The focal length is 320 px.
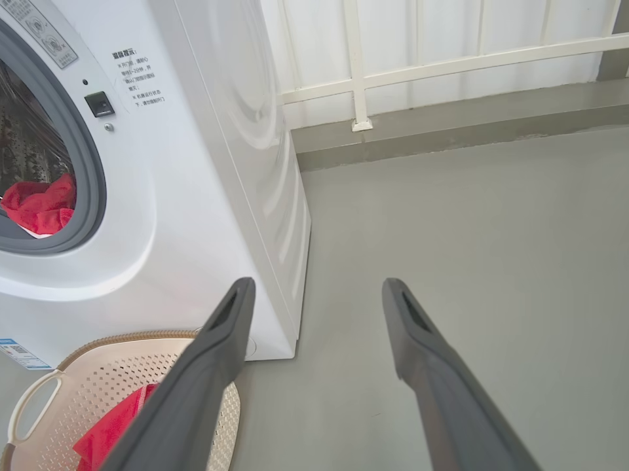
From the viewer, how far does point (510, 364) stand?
1.571 ft

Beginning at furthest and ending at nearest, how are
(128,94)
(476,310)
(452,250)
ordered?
1. (452,250)
2. (476,310)
3. (128,94)

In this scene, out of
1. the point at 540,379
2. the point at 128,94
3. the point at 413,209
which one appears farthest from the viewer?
the point at 413,209

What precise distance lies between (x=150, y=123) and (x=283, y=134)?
0.353 meters

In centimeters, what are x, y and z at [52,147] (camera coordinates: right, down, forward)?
(-50.5, -17.0, 59.6)

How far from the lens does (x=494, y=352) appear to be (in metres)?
0.498

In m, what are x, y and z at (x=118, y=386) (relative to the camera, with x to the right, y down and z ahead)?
(-0.338, 0.262, 0.539)

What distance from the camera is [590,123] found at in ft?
2.987

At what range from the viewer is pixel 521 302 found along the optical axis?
55.1 cm

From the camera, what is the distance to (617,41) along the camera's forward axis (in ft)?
2.958

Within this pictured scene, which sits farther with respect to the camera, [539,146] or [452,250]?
[539,146]

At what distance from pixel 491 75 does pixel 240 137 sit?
3.431ft

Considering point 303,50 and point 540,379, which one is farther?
point 303,50

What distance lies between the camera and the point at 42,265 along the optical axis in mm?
457

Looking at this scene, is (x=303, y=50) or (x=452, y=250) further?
(x=303, y=50)

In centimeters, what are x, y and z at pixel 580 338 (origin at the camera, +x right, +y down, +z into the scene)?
(40.2, 15.6, 48.4)

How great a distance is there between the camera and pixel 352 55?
0.947 m

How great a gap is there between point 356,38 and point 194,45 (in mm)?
767

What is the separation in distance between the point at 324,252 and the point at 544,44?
3.013ft

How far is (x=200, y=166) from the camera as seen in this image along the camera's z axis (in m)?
0.317

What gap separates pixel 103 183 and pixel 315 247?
0.487 metres

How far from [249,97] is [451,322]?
18.95 inches

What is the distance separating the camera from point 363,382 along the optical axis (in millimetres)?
503
